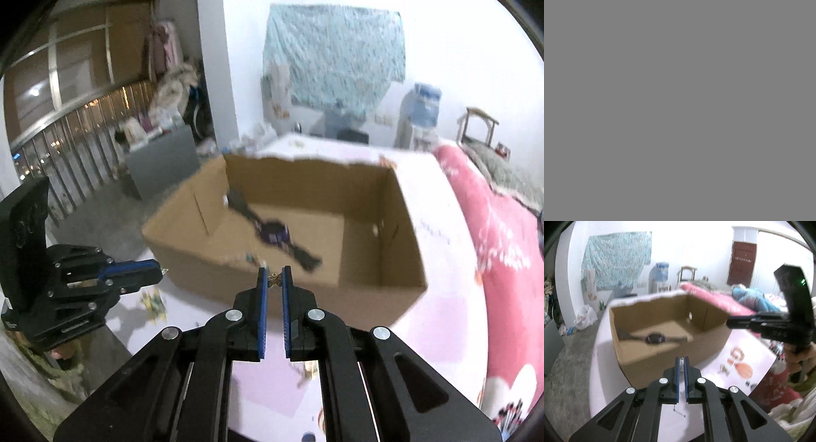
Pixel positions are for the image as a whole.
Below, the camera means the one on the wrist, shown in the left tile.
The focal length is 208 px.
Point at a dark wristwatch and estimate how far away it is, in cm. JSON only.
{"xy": [274, 234], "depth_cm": 30.1}
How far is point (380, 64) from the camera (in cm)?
118.0
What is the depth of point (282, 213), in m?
0.350
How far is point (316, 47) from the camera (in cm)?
129.6
